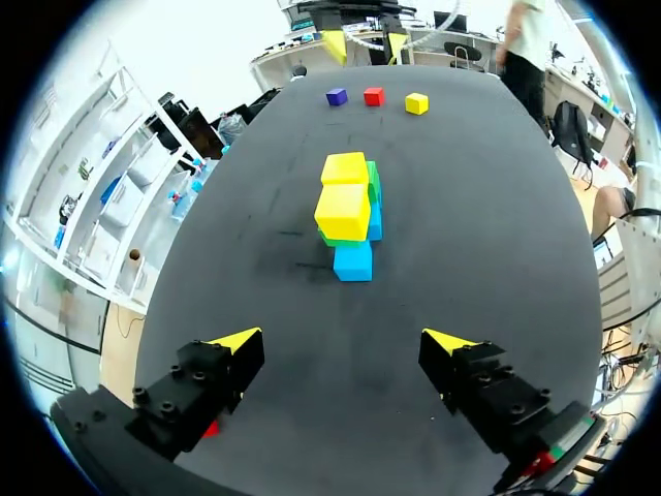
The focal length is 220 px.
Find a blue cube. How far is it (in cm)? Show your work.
Position in the image: (352, 266)
Endpoints: (334, 261), (371, 261)
Apparent span = 371 − 334 = 37 px
True span ≈ 3.2 cm
Distance from the camera = focal length × true span / apparent span = 220 × 3.2 / 37 = 19.0 cm
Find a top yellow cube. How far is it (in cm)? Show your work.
Position in the image: (343, 167)
Endpoints: (323, 168), (367, 168)
Apparent span = 367 − 323 = 44 px
True span ≈ 3.4 cm
Distance from the camera = focal length × true span / apparent span = 220 × 3.4 / 44 = 17.0 cm
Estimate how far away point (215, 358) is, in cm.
6.5
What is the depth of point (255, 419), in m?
0.163
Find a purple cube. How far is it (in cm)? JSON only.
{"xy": [336, 97], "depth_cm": 36.4}
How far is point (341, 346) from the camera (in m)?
0.184
